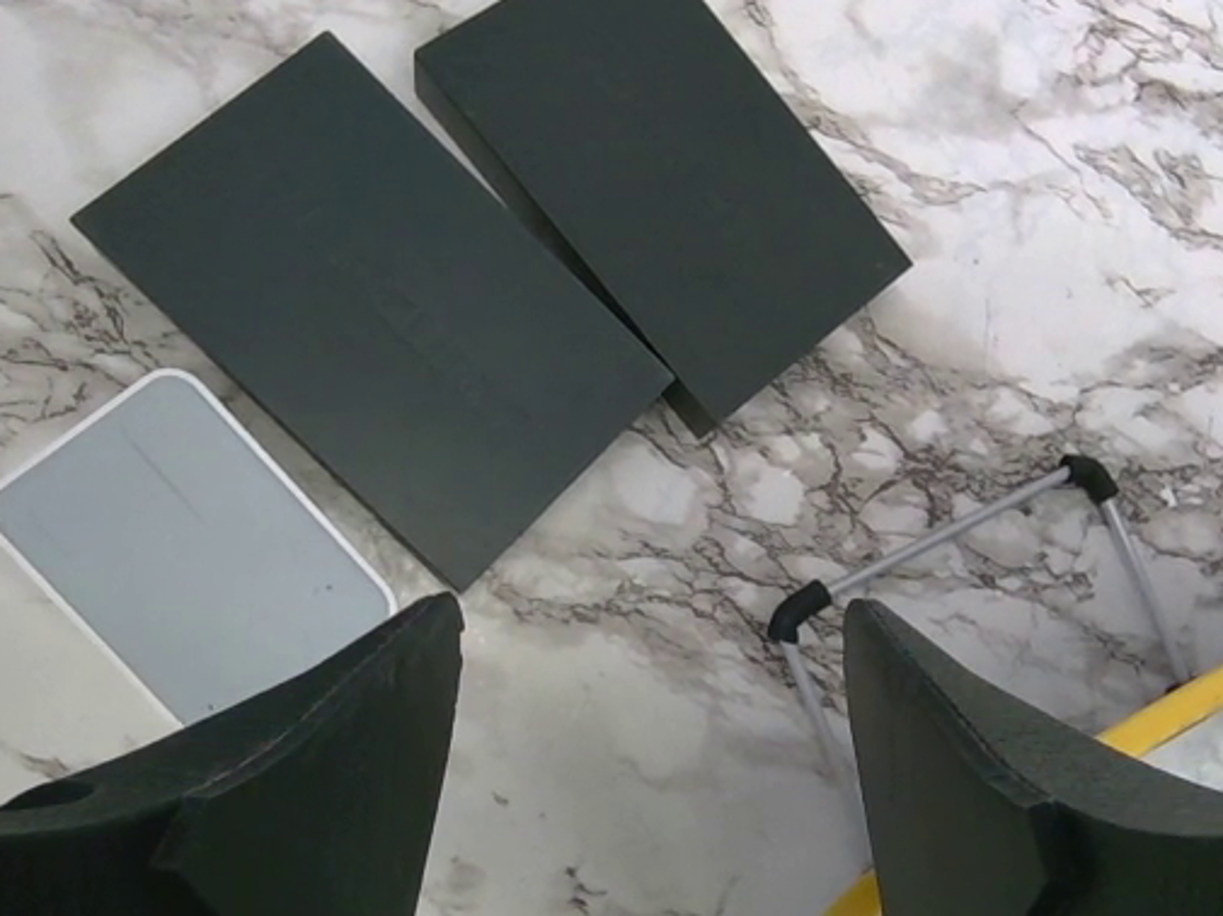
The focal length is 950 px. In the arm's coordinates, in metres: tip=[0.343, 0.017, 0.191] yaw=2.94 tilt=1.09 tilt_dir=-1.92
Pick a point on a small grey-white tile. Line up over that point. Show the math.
Small grey-white tile: pixel (178, 544)
Where the gripper would land: (532, 657)
Error right in the image ≈ -0.104 m
Error up in the image ≈ 0.031 m
Image right, in the arm's axes = (cos(yaw), sin(yaw)) = (cos(2.94), sin(2.94)) = (-0.980, 0.200)
Image up, in the arm's axes = (-sin(yaw), cos(yaw)) = (-0.200, -0.980)
Move = error right × image right + error up × image up = -0.104 × (-0.980, 0.200) + 0.031 × (-0.200, -0.980) = (0.096, -0.051) m
Target = tip + move = (0.343, 0.017) + (0.096, -0.051) = (0.439, -0.034) m
Length of the move = √(0.096² + (-0.051)²) = 0.109 m
Lined up already (within 0.02 m)? 0.109 ≥ 0.02, so no
